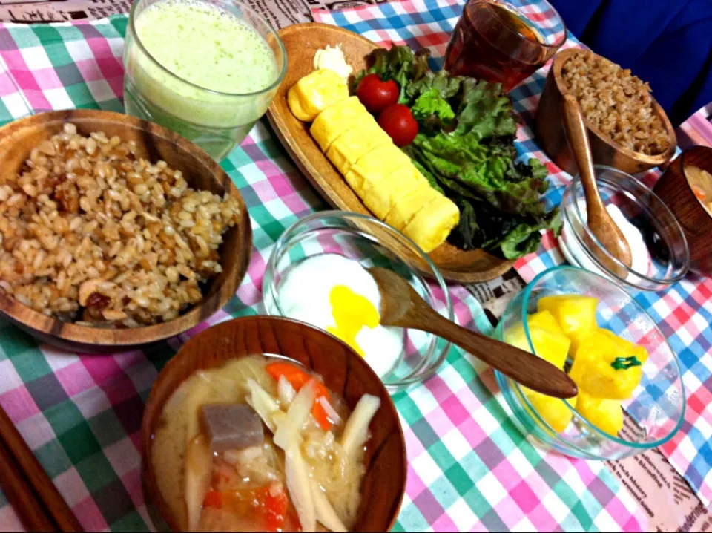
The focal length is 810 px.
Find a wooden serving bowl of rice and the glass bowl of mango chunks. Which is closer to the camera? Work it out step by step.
Wooden serving bowl of rice: at (604, 115), depth ≈ 58.0 cm
Glass bowl of mango chunks: at (595, 364), depth ≈ 43.5 cm
Compare the depths: 43.5 < 58.0
Closer to the camera: glass bowl of mango chunks
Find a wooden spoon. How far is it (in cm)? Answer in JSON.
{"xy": [468, 340], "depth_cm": 40.3}
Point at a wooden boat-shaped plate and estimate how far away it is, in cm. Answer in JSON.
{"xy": [321, 165], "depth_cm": 48.9}
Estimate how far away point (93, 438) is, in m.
0.360
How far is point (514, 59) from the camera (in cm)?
57.2
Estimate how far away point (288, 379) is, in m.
0.363
